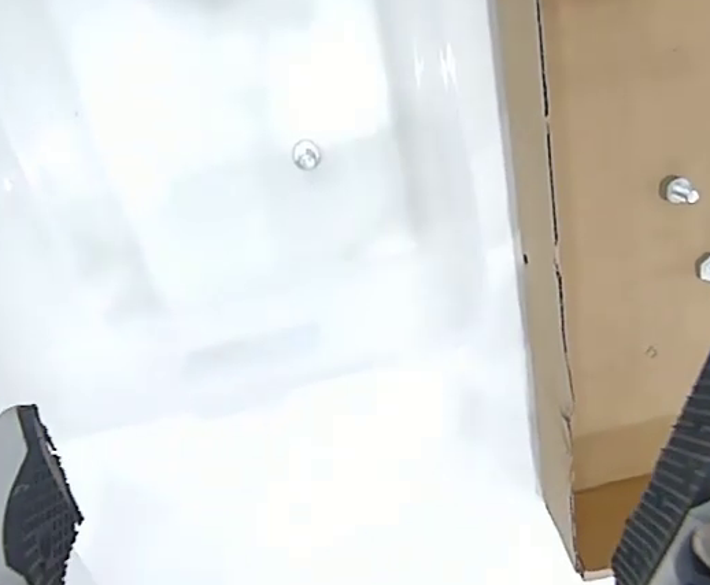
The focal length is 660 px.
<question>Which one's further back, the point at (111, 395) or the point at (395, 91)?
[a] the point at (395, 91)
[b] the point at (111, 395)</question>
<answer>[b] the point at (111, 395)</answer>
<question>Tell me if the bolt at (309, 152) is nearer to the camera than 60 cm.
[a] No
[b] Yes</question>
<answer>[b] Yes</answer>
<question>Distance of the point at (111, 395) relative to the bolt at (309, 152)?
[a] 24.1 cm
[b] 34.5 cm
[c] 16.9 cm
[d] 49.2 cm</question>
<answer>[c] 16.9 cm</answer>
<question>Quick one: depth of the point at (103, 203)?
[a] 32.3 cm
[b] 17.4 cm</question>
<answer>[a] 32.3 cm</answer>
